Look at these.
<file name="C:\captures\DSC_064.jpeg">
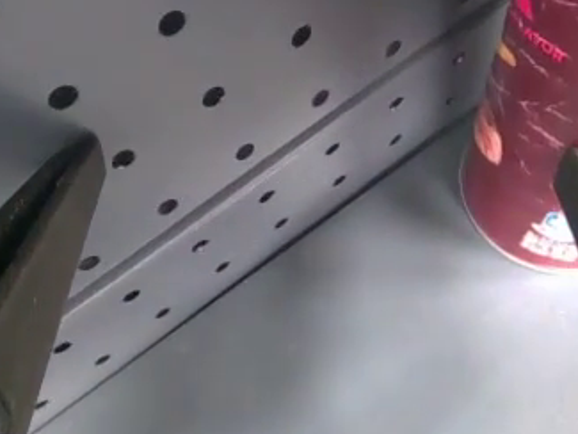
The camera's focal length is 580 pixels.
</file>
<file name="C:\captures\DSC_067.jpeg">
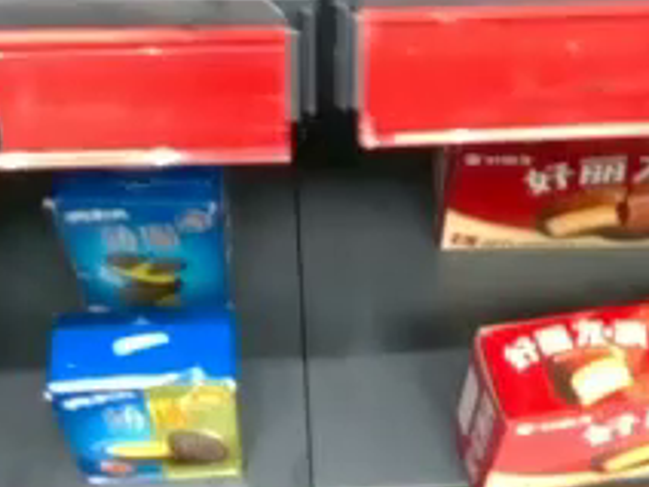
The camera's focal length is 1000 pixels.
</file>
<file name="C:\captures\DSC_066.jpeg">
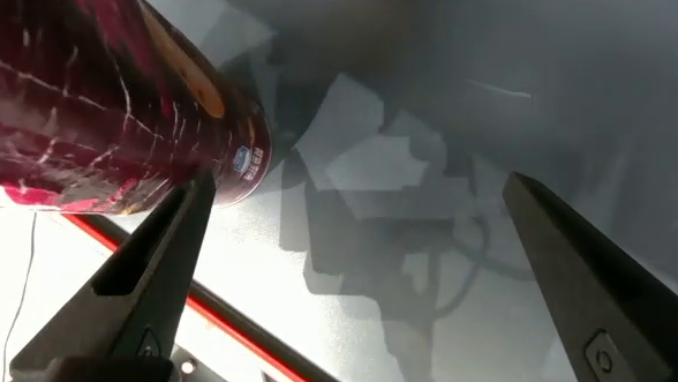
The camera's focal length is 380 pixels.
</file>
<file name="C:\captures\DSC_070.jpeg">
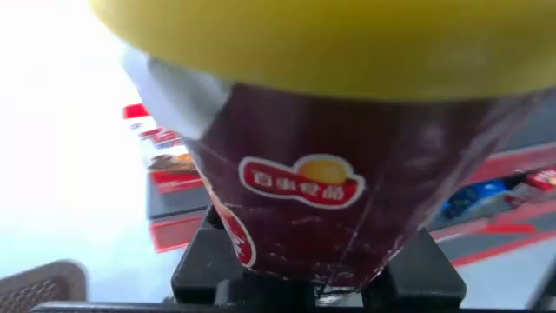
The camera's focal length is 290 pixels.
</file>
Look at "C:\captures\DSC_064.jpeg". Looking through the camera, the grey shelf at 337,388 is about 199 mm away.
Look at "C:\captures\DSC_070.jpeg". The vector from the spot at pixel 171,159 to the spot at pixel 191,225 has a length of 92 mm.
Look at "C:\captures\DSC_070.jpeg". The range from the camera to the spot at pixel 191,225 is 375 mm.
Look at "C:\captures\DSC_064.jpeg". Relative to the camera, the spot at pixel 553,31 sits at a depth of 117 mm.
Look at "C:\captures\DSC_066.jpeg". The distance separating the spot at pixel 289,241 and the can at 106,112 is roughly 145 mm.
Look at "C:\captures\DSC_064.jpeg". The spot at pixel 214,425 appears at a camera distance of 201 mm.
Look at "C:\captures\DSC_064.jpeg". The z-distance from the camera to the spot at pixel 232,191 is 170 mm.
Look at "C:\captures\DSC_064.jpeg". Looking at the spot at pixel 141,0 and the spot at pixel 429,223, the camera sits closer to the spot at pixel 141,0.
